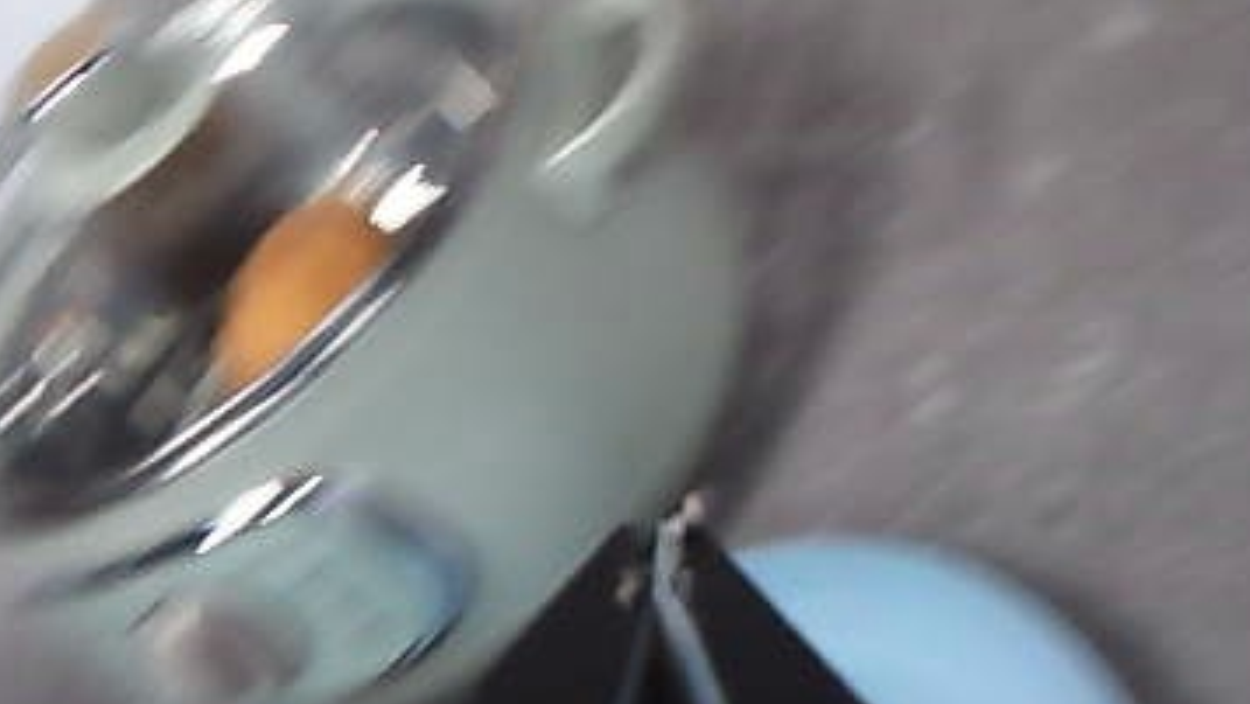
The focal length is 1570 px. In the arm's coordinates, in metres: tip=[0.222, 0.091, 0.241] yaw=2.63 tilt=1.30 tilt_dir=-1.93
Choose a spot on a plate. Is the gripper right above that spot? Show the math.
Plate: pixel (982, 702)
Going straight down, the gripper lands: below the image
Offset right in the image ~ -0.032 m
Offset up in the image ~ 0.135 m
Image right, in the arm's axes = (cos(yaw), sin(yaw)) = (cos(2.63), sin(2.63)) = (-0.872, 0.490)
Image up, in the arm's axes = (-sin(yaw), cos(yaw)) = (-0.490, -0.872)
Move = offset right * image right + offset up * image up = -0.032 * (-0.872, 0.490) + 0.135 * (-0.490, -0.872) = (-0.038, -0.133) m
Target = tip + move = (0.222, 0.091) + (-0.038, -0.133) = (0.184, -0.042) m
Distance to move = sqrt((-0.038)**2 + (-0.133)**2) = 0.138 m
Lined up (within 0.02 m)? 0.138 >= 0.02, so no
